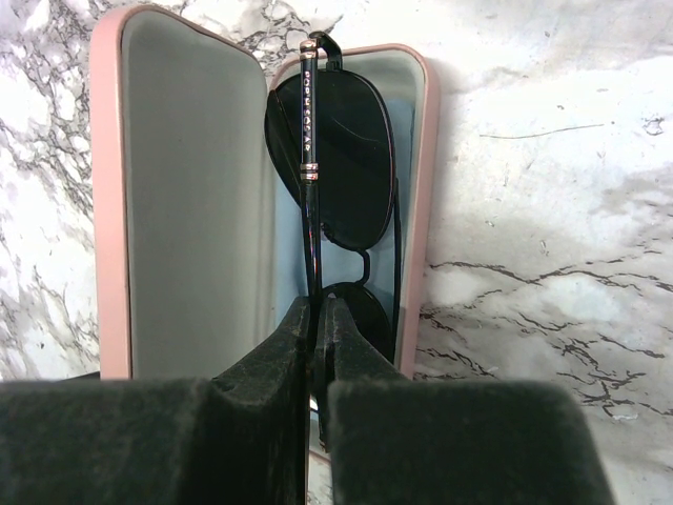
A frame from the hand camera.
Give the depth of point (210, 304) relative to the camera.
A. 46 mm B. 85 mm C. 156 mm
C

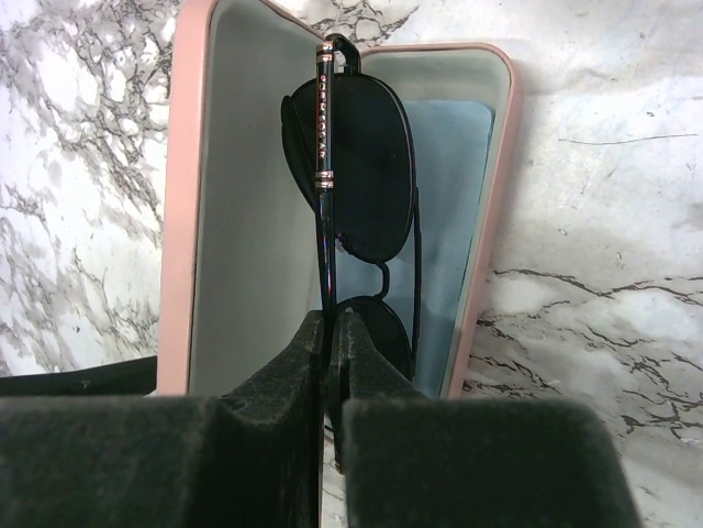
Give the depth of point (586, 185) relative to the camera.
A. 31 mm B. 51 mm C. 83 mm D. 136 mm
D

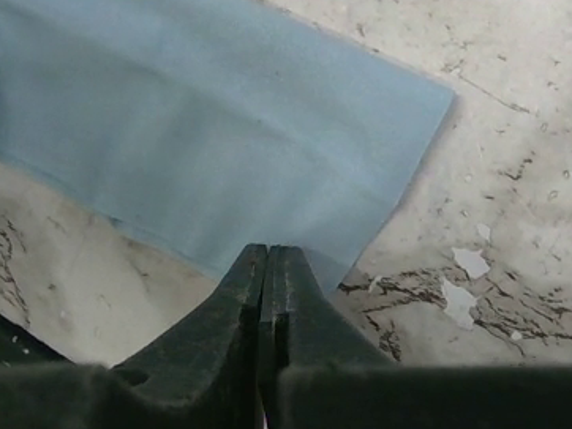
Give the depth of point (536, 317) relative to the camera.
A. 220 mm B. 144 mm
B

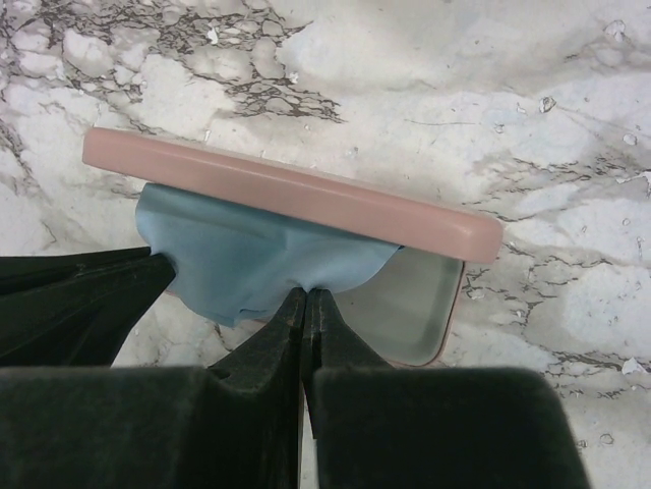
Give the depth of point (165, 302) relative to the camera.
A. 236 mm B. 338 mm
A

